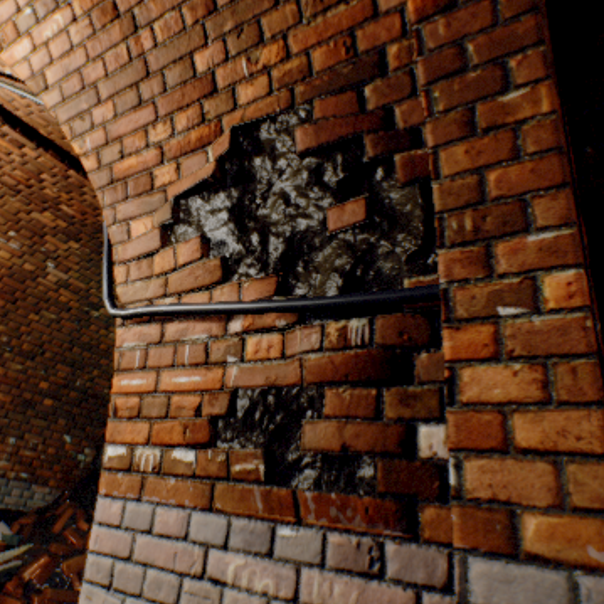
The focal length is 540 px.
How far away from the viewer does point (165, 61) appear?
2.06 meters

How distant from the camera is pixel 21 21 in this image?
7.61 ft

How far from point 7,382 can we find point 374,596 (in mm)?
5908

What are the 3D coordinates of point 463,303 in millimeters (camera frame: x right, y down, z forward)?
(338, 0, 1250)

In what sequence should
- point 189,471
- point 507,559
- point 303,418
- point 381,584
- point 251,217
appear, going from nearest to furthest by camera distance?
point 507,559, point 381,584, point 303,418, point 189,471, point 251,217

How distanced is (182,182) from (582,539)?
1.63 m

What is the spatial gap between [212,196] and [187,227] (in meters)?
0.16

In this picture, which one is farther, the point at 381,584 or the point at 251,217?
the point at 251,217

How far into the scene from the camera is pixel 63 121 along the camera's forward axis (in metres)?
2.40

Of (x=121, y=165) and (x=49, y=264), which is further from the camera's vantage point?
(x=49, y=264)

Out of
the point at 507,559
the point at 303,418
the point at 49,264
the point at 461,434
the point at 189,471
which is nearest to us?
the point at 507,559

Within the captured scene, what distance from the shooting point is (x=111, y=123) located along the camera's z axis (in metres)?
2.25

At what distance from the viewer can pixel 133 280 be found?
216cm

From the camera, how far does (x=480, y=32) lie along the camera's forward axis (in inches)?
52.6

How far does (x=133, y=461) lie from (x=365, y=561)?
899 mm

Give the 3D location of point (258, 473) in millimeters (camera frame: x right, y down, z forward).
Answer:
(-136, 490, 1570)

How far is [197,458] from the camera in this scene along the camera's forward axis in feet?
5.72

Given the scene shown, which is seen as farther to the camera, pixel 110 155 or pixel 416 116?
pixel 110 155

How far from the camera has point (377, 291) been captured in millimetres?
1517

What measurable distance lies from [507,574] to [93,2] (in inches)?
94.9

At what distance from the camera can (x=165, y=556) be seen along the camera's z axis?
1.68 m

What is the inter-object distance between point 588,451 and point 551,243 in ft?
1.33

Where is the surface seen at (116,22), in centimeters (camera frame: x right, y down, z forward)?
(-78, -118, 212)
